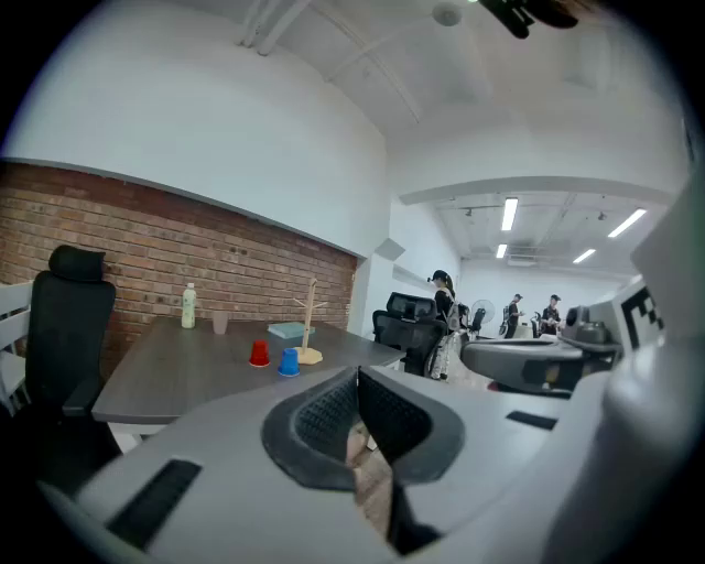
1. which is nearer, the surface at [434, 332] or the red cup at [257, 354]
the red cup at [257, 354]
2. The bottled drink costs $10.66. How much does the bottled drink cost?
The bottled drink costs $10.66.
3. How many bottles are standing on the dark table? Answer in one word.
One
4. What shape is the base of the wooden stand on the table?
Round, like a disc
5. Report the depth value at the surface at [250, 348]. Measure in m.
0.614 m
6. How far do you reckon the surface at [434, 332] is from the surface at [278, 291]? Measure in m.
1.132 m
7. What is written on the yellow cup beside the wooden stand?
The cup beside the wooden stand is blue, not yellow, and no writing can be made out on it.
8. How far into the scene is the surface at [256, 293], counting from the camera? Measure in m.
1.023 m
